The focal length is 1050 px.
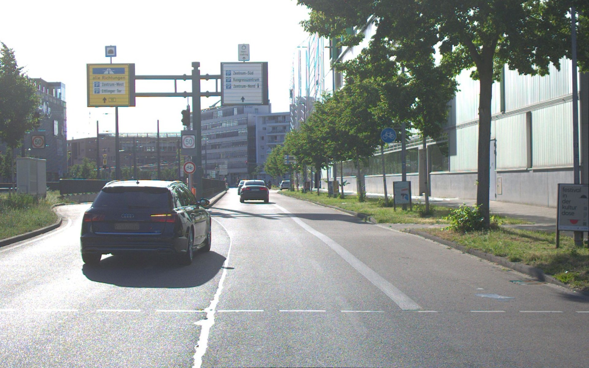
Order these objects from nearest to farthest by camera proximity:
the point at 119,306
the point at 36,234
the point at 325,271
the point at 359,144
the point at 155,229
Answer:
the point at 119,306
the point at 155,229
the point at 325,271
the point at 36,234
the point at 359,144

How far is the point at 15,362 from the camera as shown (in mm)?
8883

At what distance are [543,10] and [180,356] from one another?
64.6 ft

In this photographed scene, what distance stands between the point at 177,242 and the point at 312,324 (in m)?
5.62

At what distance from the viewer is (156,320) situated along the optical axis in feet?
37.6

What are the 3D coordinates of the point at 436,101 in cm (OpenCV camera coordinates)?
(468, -255, 3411)

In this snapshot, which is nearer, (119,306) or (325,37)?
(119,306)

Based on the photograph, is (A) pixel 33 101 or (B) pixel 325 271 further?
(A) pixel 33 101

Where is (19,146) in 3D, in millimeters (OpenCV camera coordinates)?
(-11898, -1471, 45871)

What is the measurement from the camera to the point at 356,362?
9.11 meters

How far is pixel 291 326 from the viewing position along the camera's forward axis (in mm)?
11123

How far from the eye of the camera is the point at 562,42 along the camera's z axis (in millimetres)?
22841

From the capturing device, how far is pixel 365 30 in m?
26.6

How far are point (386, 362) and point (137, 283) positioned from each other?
7.00m

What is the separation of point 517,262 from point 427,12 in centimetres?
600

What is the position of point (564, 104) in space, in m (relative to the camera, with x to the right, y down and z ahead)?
(9.68, -2.68, 37.44)

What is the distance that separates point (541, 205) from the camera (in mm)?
40569

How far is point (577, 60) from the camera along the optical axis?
2272 cm

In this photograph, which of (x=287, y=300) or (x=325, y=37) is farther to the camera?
(x=325, y=37)

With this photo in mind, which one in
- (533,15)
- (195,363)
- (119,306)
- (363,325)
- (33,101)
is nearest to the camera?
(195,363)

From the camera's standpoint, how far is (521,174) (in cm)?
4338

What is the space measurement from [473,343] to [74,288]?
6.49 m

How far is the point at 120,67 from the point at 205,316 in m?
45.6
